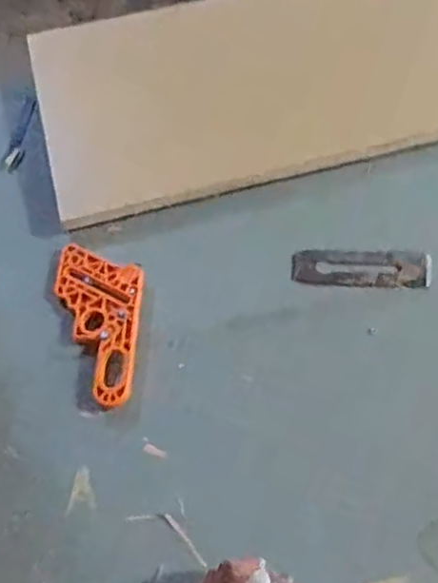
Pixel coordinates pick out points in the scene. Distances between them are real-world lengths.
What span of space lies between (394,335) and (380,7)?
22.35 inches

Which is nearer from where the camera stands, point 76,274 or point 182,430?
point 182,430

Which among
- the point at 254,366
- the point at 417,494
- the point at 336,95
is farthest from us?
the point at 336,95

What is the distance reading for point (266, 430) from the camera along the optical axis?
2.154 ft

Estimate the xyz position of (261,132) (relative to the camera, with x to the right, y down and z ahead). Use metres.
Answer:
(0.070, -0.261, 1.104)

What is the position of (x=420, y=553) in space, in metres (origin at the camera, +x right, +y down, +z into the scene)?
(0.173, 0.226, 0.590)

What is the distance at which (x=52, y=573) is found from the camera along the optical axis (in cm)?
60.1

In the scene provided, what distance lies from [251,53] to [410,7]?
0.25 metres

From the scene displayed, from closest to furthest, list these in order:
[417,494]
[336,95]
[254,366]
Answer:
[417,494]
[254,366]
[336,95]

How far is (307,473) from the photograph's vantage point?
0.64 m

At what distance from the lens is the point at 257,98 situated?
1.08 m

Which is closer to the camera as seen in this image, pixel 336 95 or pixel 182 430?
pixel 182 430

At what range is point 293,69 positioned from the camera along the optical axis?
106.6 centimetres

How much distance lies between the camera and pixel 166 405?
66.6cm

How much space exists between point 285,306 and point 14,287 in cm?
29.6

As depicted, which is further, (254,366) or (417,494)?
(254,366)

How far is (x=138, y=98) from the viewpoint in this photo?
1058mm

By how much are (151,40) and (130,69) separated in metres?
0.06

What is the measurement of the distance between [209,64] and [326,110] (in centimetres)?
20.0

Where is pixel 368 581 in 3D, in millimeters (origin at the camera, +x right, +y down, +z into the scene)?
(126, 245, 581)

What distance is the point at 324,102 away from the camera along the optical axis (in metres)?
1.08

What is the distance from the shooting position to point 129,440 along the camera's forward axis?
652 millimetres

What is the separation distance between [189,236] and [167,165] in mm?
388
